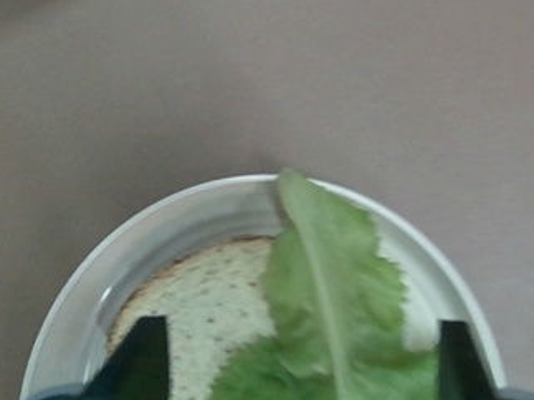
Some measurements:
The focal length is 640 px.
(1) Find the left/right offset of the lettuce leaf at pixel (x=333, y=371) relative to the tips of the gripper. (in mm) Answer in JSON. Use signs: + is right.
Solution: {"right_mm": 5}
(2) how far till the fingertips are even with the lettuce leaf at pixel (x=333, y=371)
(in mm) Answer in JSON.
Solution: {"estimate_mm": 86}
